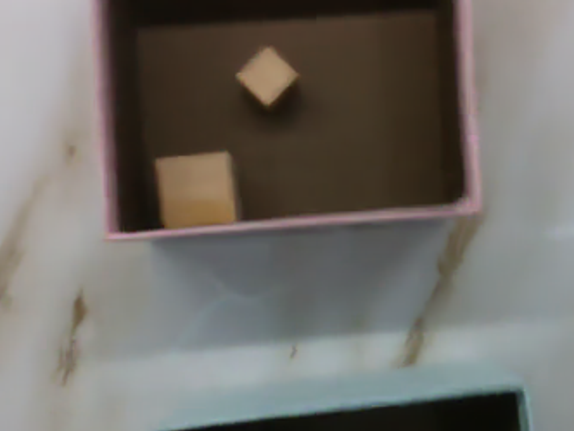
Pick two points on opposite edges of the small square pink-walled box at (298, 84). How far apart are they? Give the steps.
Actual span ≈ 14.5 cm
Opposite edges: (97, 95), (472, 75)
Span in the image = √((472 − 97)² + (95 − 75)²) = 376 px
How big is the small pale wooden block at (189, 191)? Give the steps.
Actual span ≈ 3.2 cm
Opposite edges: (160, 194), (234, 187)
Span in the image = √((234 − 160)² + (194 − 187)²) = 74 px
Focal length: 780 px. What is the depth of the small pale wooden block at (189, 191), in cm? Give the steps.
Distance = focal length × actual span ÷ span in the image = 780 × 3.2 ÷ 74 = 33.7 cm
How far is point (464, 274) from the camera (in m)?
0.370
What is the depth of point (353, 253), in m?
0.368
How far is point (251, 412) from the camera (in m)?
0.301
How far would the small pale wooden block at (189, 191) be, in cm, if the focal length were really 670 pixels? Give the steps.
Distance = focal length × actual span ÷ span in the image = 670 × 3.2 ÷ 74 = 29.0 cm
